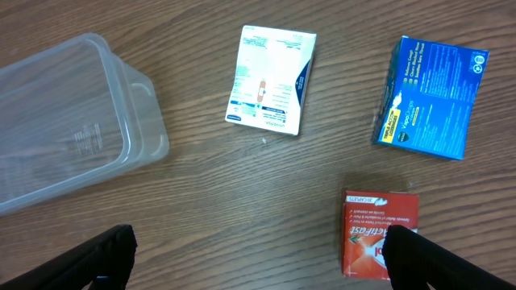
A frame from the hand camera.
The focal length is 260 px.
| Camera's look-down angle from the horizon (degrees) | 81° |
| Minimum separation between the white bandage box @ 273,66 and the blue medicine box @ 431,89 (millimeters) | 78 millimetres |
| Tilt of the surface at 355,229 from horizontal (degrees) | 2° |
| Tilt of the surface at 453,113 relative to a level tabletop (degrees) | 1° |
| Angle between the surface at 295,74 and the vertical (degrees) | 86° |
